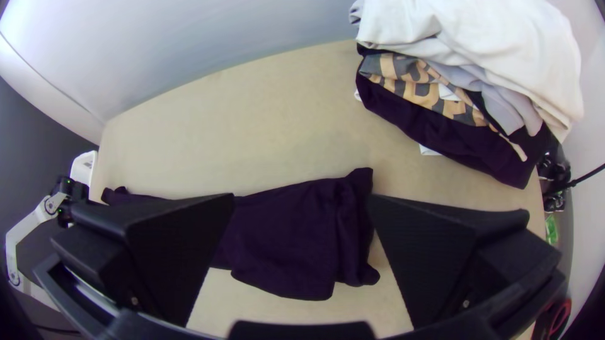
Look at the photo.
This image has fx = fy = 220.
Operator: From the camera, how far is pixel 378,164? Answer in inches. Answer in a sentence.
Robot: Pixel 378,164 sits about 11.6 inches away.
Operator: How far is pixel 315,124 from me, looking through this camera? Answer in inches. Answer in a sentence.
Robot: The depth is 13.6 inches.
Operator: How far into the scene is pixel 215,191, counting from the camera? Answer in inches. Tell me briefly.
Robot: Depth: 13.6 inches.
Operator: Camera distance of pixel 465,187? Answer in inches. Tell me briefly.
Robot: Somewhere near 9.6 inches.
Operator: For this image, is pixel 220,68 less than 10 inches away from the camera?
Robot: no
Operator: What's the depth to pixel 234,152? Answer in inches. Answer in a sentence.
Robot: I'd estimate 14.4 inches.
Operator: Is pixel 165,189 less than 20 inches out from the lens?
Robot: yes
